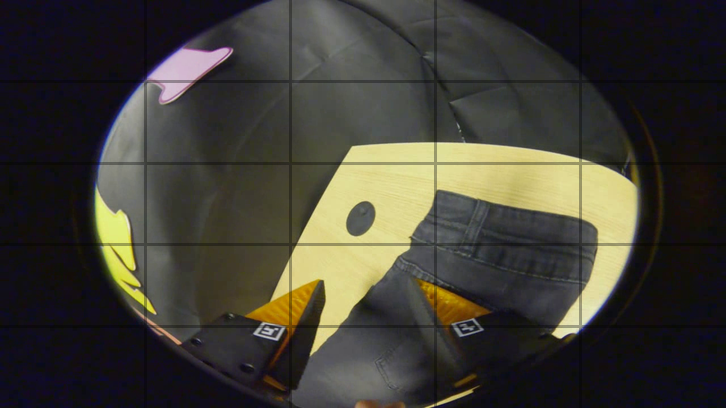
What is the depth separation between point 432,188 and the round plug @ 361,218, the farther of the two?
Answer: 6.1 cm
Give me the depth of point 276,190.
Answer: 30.9 cm
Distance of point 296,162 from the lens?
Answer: 32.3 cm
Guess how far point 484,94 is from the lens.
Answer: 40.9 cm
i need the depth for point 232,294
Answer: 27.6 cm
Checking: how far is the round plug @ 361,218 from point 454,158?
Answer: 15.8 cm
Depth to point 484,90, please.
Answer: 39.4 cm
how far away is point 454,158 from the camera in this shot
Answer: 19.8 cm
